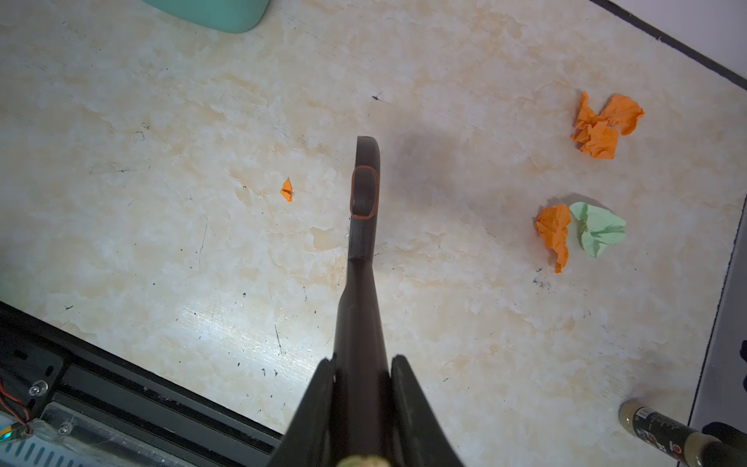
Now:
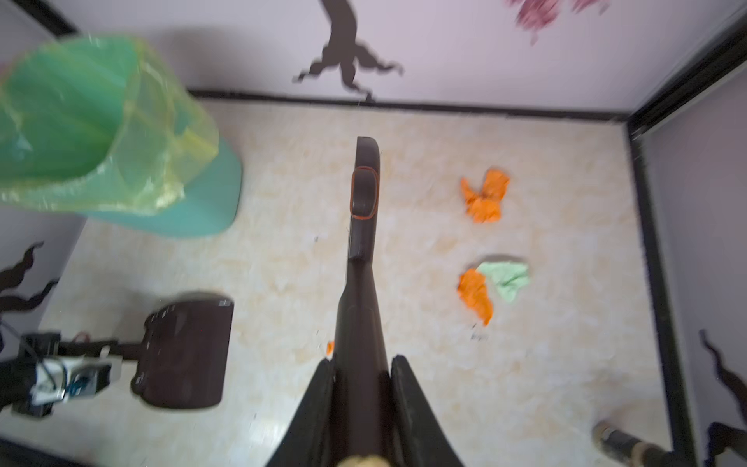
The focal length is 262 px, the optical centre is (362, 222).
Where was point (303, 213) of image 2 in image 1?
[365, 54]
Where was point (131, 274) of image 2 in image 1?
[73, 42]
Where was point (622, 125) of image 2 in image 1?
out of view
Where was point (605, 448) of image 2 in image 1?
[635, 426]
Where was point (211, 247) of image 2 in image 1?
[215, 49]
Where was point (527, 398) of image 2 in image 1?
[570, 359]
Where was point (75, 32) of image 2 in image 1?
out of view
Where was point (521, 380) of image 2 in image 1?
[570, 340]
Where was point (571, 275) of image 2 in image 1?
[657, 249]
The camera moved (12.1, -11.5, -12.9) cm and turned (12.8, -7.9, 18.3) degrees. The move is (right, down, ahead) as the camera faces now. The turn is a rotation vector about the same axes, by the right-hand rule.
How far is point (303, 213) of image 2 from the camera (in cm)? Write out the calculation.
In image 1: (365, 54)
Lens distortion: small, but non-square pixels can throw off triangulation
Depth ≈ 52.8 cm
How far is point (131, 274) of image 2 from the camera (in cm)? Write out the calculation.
In image 1: (73, 42)
Lens distortion: small, but non-square pixels can throw off triangulation
Depth ≈ 53.1 cm
